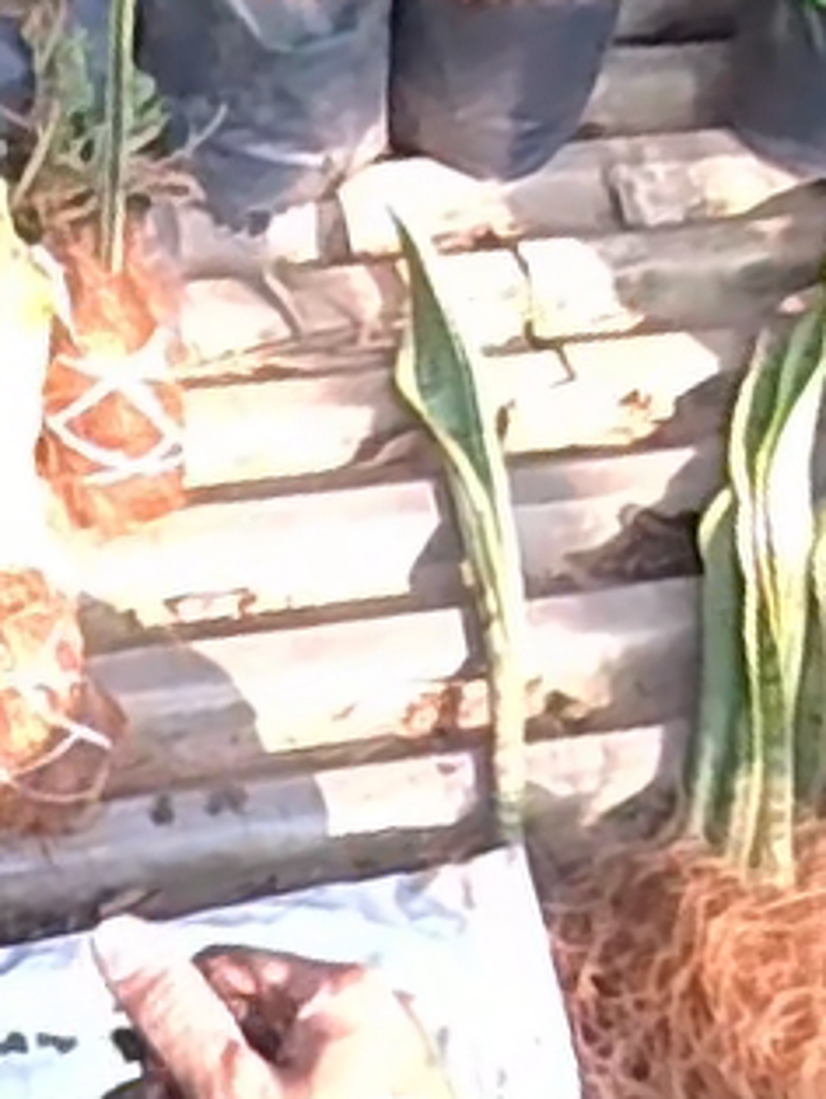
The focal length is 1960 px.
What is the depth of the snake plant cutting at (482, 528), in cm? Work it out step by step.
Opposite edges: (393, 214), (523, 805)
Real size ≈ 31.2 cm
Size in pixels = √((523 − 393)² + (805 − 214)²) = 605 px
Depth = focal length × real size ÷ size in pixels = 1960 × 31.2 ÷ 605 = 101.1 cm
